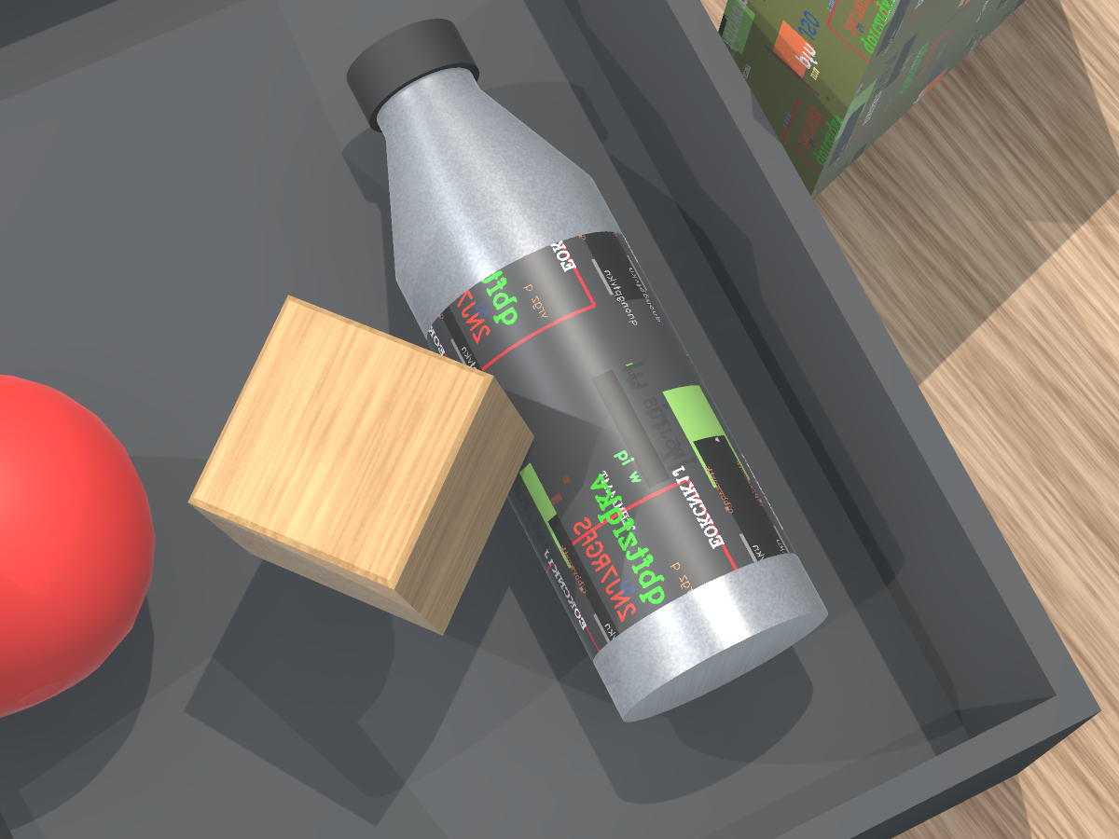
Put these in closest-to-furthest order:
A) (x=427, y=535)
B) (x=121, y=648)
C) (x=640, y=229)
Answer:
1. (x=427, y=535)
2. (x=121, y=648)
3. (x=640, y=229)

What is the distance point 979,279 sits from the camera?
68.8cm

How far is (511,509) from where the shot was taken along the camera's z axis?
65.6 centimetres

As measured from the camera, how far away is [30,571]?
56.8 cm

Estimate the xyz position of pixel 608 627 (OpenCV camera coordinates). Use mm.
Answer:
(11, 47, 607)

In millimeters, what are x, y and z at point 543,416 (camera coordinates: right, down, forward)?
(-4, -1, 613)

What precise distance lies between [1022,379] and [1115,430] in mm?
26

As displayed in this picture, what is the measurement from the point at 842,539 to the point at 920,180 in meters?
0.100

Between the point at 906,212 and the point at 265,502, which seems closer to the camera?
the point at 265,502

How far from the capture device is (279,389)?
0.576 metres

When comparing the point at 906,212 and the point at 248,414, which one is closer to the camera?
the point at 248,414

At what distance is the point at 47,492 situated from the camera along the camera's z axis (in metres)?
0.572

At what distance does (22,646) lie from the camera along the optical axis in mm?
573

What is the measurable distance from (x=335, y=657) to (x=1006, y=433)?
0.177 metres

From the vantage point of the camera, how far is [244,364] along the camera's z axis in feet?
2.173

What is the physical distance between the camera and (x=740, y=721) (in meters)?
0.644

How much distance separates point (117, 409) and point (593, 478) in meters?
0.126

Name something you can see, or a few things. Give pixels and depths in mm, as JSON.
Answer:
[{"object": "bottle", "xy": [584, 383], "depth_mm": 611}]
